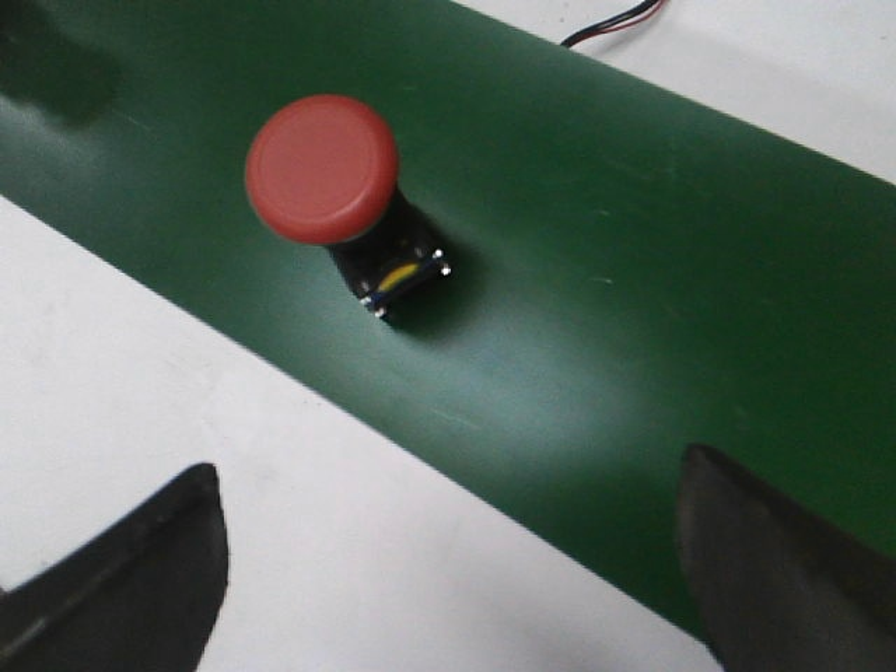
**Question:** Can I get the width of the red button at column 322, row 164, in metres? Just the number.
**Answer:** 0.036

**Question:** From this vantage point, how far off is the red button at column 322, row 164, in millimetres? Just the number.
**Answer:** 159

